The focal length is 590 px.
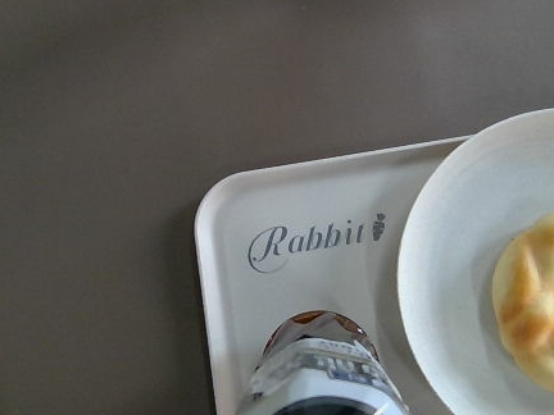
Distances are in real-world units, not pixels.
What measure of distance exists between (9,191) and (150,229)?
9.9 centimetres

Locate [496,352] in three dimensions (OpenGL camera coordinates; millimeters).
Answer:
(128, -85, -345)

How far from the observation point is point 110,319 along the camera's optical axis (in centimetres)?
37.3

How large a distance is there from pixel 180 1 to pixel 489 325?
0.943 feet

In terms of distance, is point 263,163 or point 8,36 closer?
point 263,163

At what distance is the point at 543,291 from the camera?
0.324 metres

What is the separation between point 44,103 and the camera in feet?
1.306

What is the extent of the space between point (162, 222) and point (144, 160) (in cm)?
4.3

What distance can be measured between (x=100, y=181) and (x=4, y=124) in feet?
0.259

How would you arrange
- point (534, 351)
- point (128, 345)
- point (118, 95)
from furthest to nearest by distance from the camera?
1. point (118, 95)
2. point (128, 345)
3. point (534, 351)

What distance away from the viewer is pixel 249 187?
0.374 m

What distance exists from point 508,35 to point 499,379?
214 mm

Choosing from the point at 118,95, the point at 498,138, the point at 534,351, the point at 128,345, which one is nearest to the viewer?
the point at 534,351

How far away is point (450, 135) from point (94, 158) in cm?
23.0

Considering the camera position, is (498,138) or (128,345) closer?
(498,138)

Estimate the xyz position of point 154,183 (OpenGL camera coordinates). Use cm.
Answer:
(-7.9, 1.5, -38.4)

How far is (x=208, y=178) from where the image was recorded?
38.1 centimetres

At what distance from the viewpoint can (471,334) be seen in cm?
34.8

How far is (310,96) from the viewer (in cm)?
38.4

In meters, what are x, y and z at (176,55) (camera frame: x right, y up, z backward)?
(-0.067, 0.102, -0.395)

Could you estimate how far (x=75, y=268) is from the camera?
0.380m

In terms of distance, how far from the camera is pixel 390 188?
36.9 centimetres
